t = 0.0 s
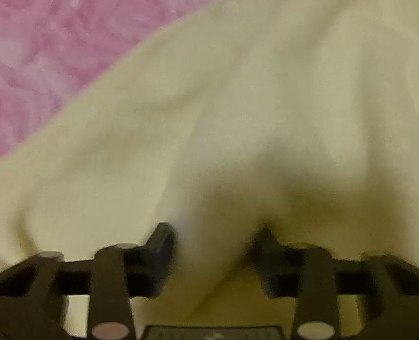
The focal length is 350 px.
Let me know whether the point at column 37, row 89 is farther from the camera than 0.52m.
No
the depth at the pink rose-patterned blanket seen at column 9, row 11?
0.217m from the camera.
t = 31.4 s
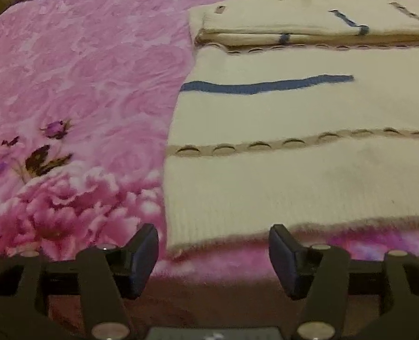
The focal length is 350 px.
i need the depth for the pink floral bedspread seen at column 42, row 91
Roughly 0.537m.
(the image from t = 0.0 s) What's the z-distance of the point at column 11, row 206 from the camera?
About 0.176m from the camera.
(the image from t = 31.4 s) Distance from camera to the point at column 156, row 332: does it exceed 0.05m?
Yes
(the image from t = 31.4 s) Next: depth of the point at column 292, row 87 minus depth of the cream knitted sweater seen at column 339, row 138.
Something like 0.082m.
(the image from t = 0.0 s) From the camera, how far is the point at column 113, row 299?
Roughly 0.073m from the viewpoint.
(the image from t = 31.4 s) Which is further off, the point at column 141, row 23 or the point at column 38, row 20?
The point at column 38, row 20 lies farther out.
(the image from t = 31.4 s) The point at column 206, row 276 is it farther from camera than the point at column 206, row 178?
No
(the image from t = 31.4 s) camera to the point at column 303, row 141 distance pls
The camera is 0.352m from the point at column 303, row 141.
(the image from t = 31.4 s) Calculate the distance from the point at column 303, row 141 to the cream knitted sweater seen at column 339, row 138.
About 0.038m apart.
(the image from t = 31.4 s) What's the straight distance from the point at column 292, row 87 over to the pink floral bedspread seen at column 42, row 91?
Straight line: 0.404m.
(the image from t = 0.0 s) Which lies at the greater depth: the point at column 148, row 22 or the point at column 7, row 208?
I think the point at column 148, row 22.
